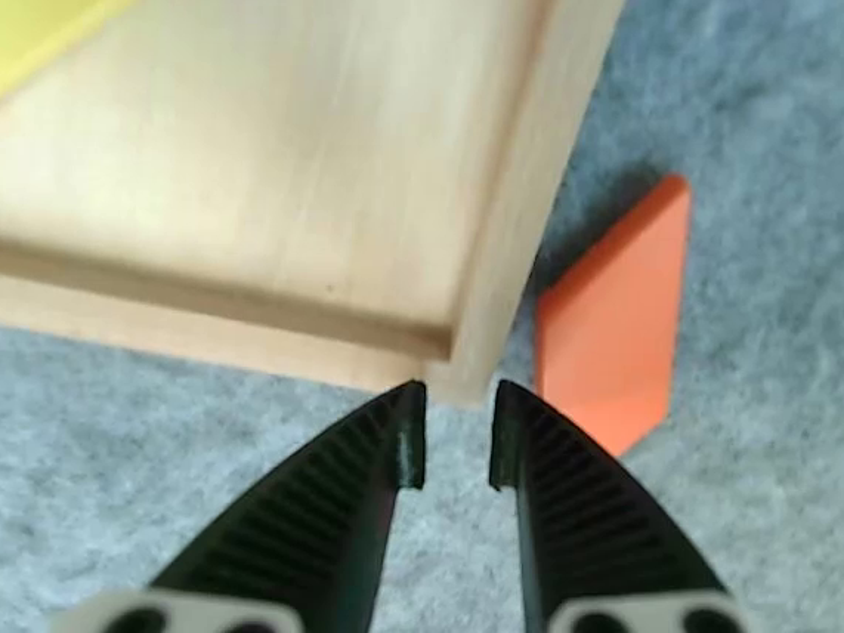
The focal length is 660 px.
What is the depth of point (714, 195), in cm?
12.2
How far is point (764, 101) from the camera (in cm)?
11.5
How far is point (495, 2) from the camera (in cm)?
10.1
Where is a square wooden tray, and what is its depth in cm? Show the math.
Pixel: (278, 203)
Edges: (36, 76), (564, 166)
Span in the image = √((564 − 36)² + (166 − 76)²) = 536 px
Real span ≈ 8.4 cm
Distance = focal length × real span ÷ span in the image = 660 × 8.4 ÷ 536 = 10.3 cm
